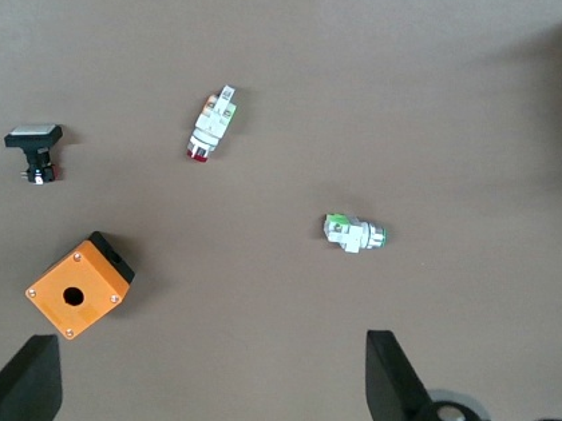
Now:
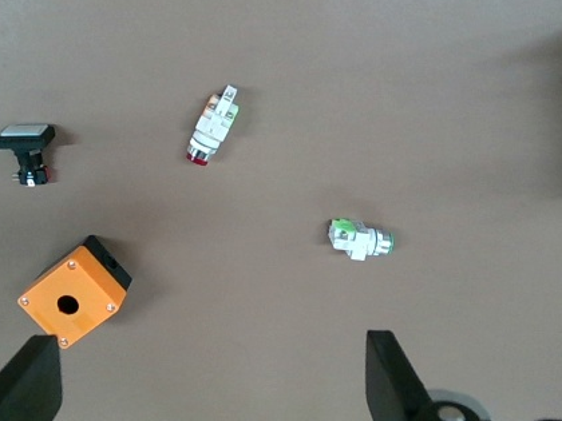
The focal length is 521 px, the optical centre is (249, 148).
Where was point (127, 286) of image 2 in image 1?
[131, 280]
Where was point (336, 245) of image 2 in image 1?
[331, 237]
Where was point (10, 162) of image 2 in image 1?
[19, 160]
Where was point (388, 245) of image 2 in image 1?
[381, 238]
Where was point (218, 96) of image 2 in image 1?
[216, 96]
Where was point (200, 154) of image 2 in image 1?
[199, 151]
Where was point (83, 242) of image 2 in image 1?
[88, 237]
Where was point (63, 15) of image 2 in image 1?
[71, 21]
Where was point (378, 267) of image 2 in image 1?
[371, 260]
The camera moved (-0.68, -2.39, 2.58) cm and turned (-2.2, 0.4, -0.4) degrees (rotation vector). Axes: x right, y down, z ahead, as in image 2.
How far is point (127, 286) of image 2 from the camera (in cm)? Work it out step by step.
Match in image 1: (131, 280)
Lens distortion: small
Corrected for the turn = (131, 280) rotated by (2.2, -0.4, 0.4) degrees = (127, 258)
Disparity in y = 258 - 286 = -28 px
Pixels from centre = 258 - 148 = 110 px
Depth = (focal length × move down - pixels from centre × move ahead) / disparity = (521 × (-2.39) - 110 × 2.58) / (-28) = (-1245.19 - 283.8) / (-28) = -1528.99 / (-28) = 54.6 cm
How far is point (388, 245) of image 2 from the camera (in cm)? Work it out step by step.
Match in image 1: (381, 238)
Lens distortion: small
Corrected for the turn = (381, 238) rotated by (2.2, -0.4, 0.4) degrees = (376, 218)
Disparity in y = 218 - 245 = -27 px
Pixels from centre = 218 - 148 = 70 px
Depth = (focal length × move down - pixels from centre × move ahead) / disparity = (521 × (-2.39) - 70 × 2.58) / (-27) = (-1245.19 - 180.6) / (-27) = -1425.79 / (-27) = 52.8 cm
